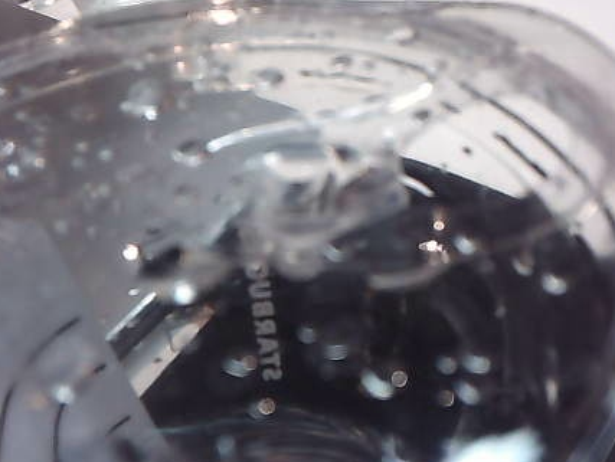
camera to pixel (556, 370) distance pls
around 18.1cm

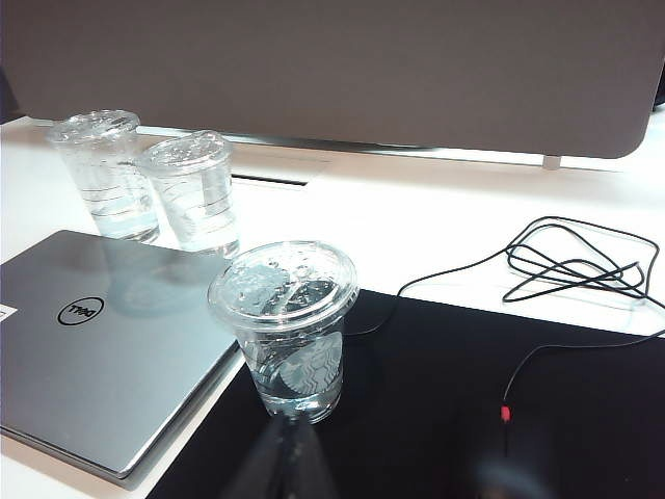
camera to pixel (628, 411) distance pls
around 32.4cm

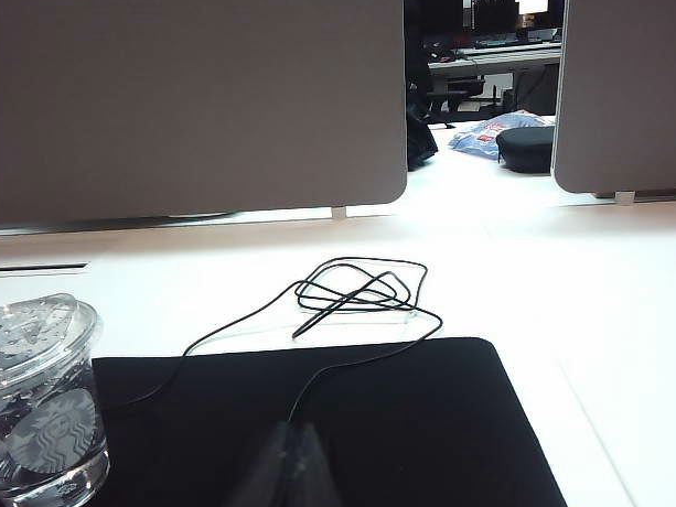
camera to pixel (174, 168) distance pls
around 73.4cm

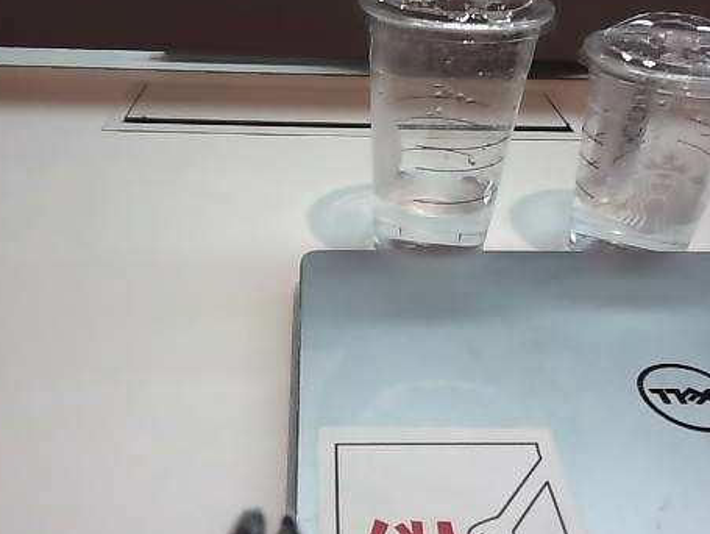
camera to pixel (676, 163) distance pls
around 36.6cm

